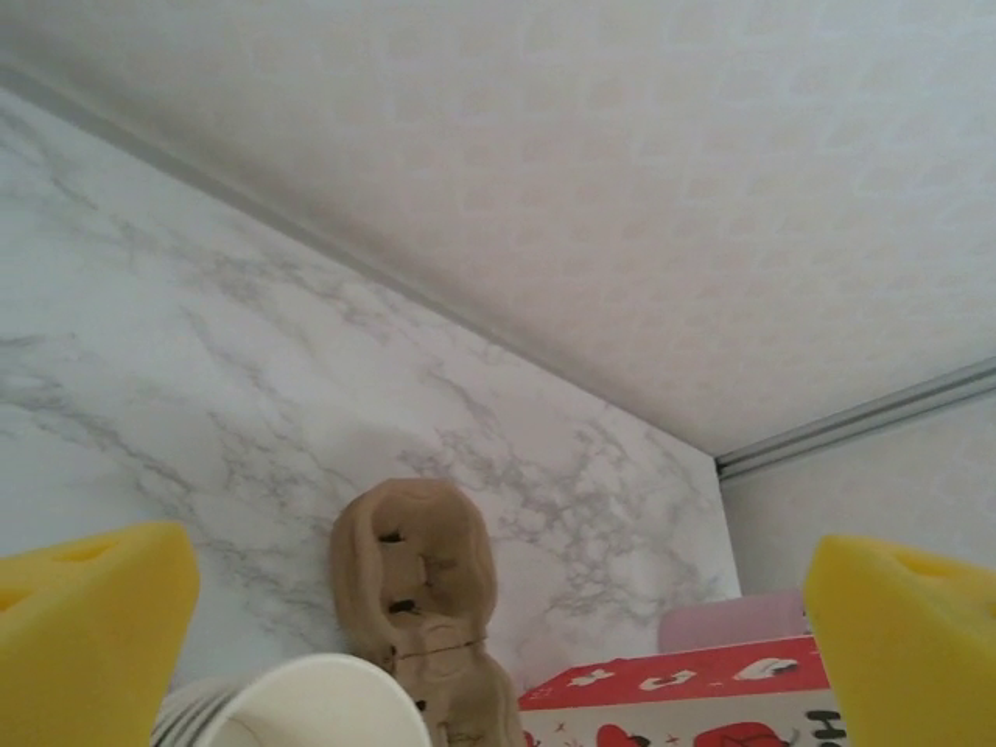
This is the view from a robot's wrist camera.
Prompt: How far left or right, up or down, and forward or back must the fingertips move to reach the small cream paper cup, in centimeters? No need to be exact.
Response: 7 cm to the left / 13 cm down / 6 cm forward

